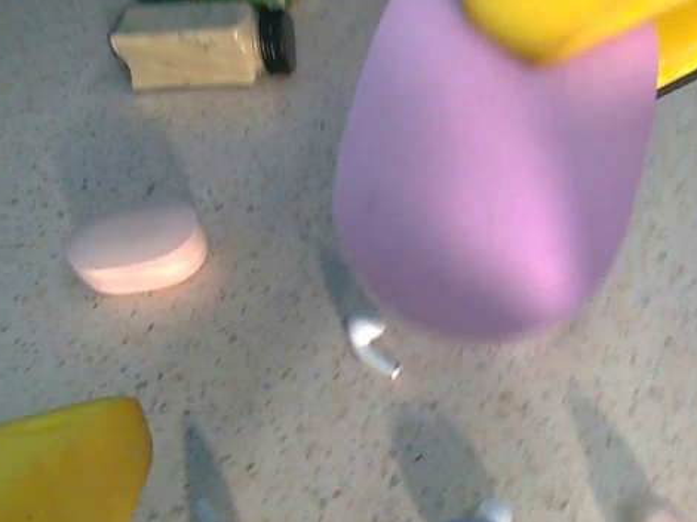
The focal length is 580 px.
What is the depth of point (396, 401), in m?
0.23
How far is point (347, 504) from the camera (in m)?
0.21
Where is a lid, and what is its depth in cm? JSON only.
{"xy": [276, 31], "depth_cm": 35.5}
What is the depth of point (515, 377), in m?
0.24
